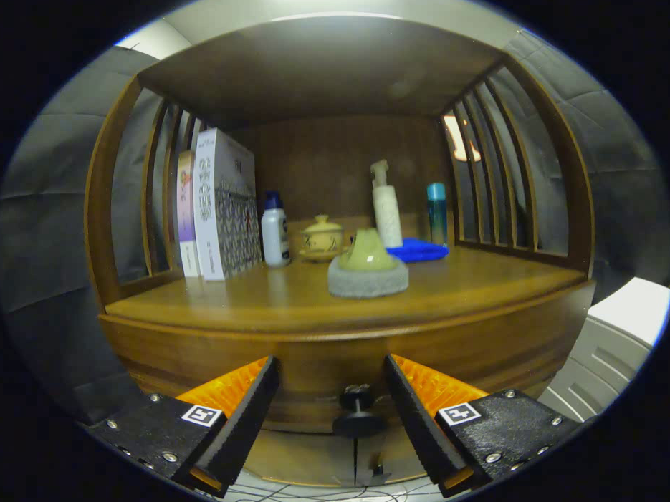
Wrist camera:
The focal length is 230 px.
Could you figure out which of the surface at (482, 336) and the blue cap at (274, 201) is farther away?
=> Comparing how far the surface at (482, 336) and the blue cap at (274, 201) are from the camera, the farther is the blue cap at (274, 201).
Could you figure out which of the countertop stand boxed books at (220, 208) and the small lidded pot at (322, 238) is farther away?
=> Comparing how far the countertop stand boxed books at (220, 208) and the small lidded pot at (322, 238) are from the camera, the farther is the small lidded pot.
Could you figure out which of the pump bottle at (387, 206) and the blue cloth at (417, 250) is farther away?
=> Comparing how far the pump bottle at (387, 206) and the blue cloth at (417, 250) are from the camera, the farther is the pump bottle.
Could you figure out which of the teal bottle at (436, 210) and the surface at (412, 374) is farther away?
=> Comparing how far the teal bottle at (436, 210) and the surface at (412, 374) are from the camera, the farther is the teal bottle at (436, 210).
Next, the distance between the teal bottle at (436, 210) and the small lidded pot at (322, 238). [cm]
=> The small lidded pot at (322, 238) lies at a distance from the teal bottle at (436, 210) of about 21.2 cm.
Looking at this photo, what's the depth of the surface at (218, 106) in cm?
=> From the viewpoint of this photo, the surface at (218, 106) is 33.1 cm away.
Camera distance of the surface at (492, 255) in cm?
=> From the look of it, the surface at (492, 255) is 31.6 cm from the camera.
